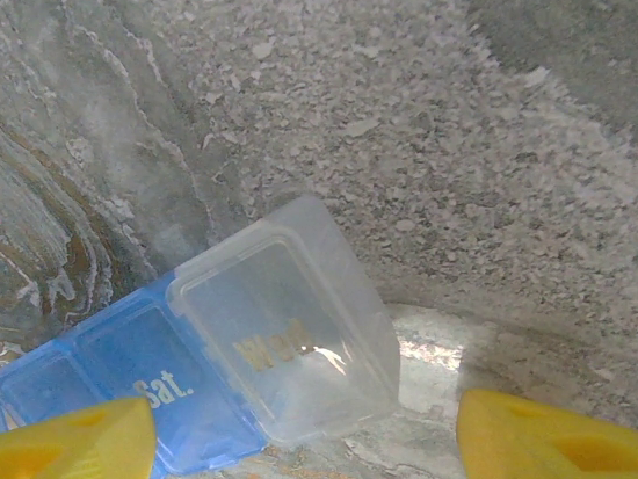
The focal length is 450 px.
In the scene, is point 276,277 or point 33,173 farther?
point 33,173

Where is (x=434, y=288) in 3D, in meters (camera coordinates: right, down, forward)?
(0.023, 0.010, 0.091)

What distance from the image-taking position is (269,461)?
0.392 feet

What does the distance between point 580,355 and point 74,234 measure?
0.377 feet

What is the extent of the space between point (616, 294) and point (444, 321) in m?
0.031

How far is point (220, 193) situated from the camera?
0.095 metres

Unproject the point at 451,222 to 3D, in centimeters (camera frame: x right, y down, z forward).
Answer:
(2.5, -0.3, 8.6)

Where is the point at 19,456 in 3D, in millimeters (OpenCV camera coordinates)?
(-47, 34, 69)

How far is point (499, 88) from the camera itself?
0.076 meters

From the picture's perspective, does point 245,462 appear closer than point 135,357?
No

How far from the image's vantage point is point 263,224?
73 mm

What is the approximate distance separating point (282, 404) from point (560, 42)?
76 mm

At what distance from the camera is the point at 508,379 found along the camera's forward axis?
0.095 metres

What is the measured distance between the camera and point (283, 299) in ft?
0.241

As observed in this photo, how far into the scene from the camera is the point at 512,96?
0.076 m

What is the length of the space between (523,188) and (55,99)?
0.098 meters

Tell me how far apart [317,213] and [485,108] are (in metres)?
0.036

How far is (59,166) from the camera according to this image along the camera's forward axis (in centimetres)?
10.3

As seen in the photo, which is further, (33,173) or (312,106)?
(33,173)

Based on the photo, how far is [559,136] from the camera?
0.077 meters
